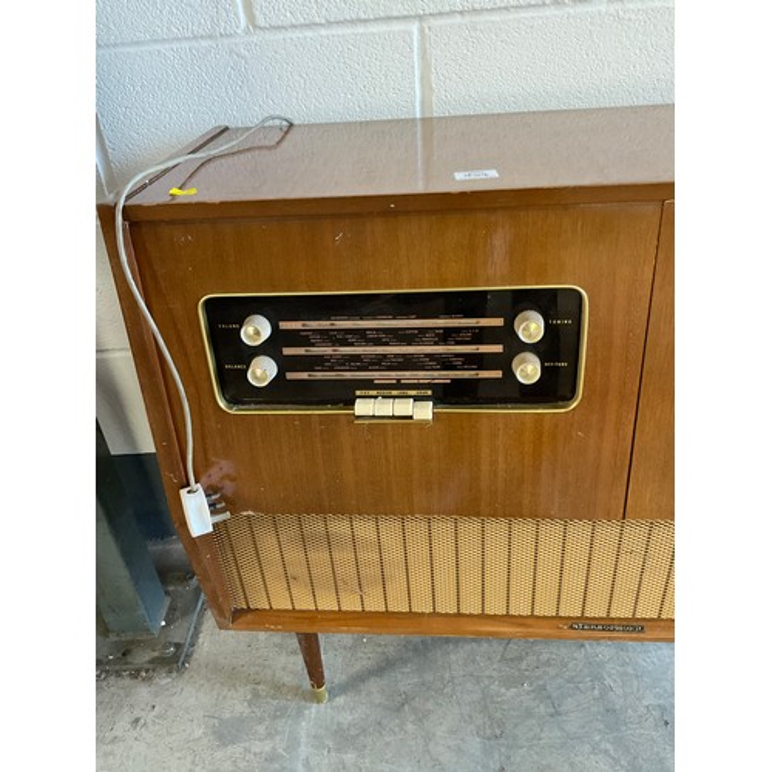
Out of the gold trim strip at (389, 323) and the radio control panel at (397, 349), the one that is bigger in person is the radio control panel.
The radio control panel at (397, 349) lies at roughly 105.2 cm from the camera.
